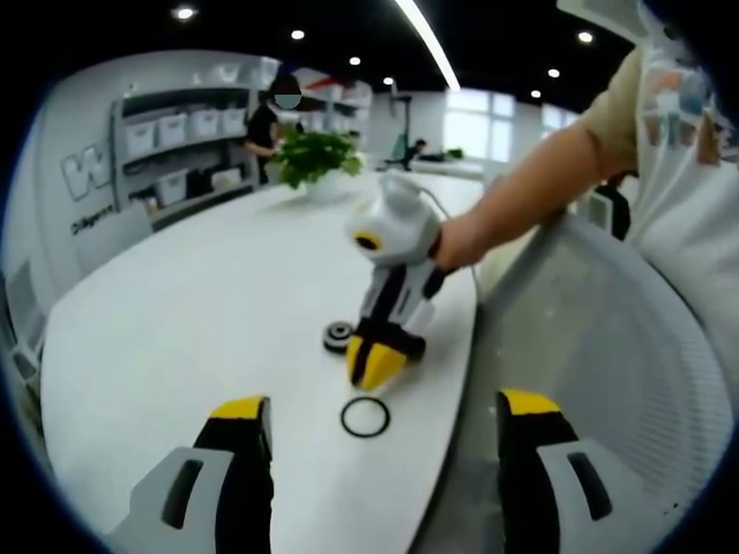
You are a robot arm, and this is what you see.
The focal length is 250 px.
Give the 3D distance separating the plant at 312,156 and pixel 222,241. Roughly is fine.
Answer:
0.42 m.
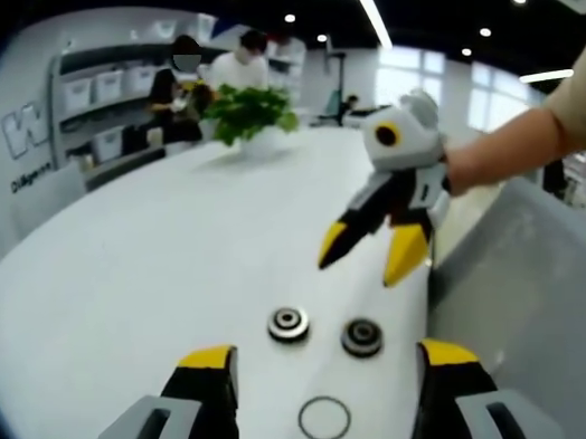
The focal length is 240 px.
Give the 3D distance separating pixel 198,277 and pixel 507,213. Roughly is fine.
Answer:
0.42 m.
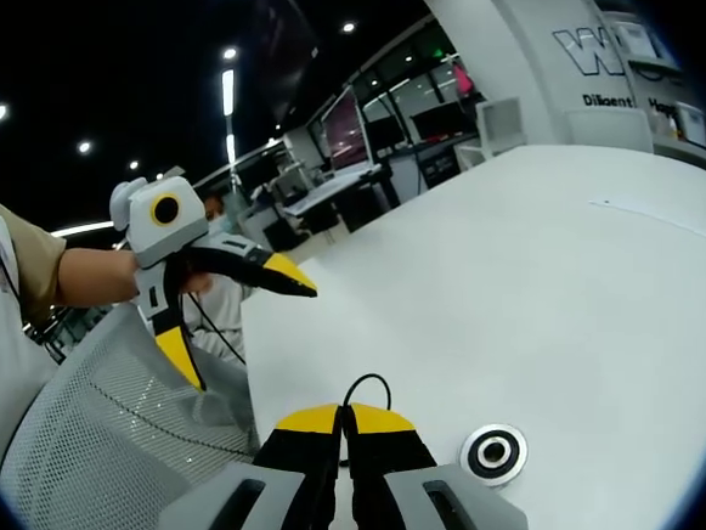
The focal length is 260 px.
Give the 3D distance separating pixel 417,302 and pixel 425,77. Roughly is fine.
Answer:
3.69 m.
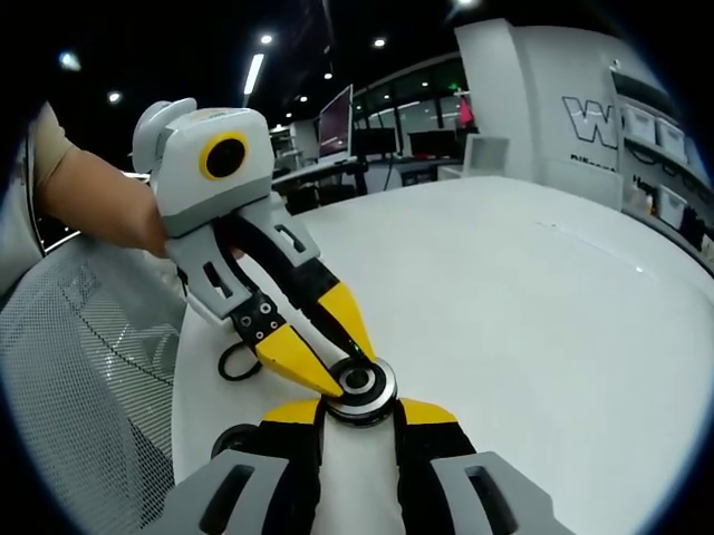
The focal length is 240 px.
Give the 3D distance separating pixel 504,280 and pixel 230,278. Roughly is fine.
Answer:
0.24 m.
